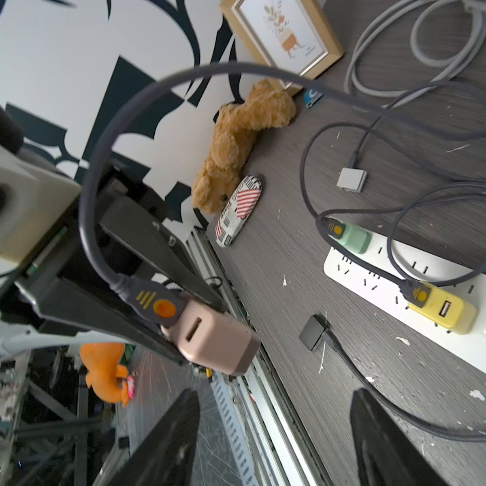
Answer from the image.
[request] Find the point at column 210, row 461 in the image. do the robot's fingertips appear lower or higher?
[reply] Higher
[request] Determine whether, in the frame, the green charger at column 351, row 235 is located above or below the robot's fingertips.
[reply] Above
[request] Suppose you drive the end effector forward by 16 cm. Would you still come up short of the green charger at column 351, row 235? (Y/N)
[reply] Y
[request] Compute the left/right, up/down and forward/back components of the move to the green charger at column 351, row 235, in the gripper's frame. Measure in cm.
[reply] 7.9 cm right, 3.9 cm down, 21.6 cm forward
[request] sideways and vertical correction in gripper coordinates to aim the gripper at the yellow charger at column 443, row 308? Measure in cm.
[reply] 13.2 cm right, 5.3 cm down
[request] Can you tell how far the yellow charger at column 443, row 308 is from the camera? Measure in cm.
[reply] Around 22.1 cm
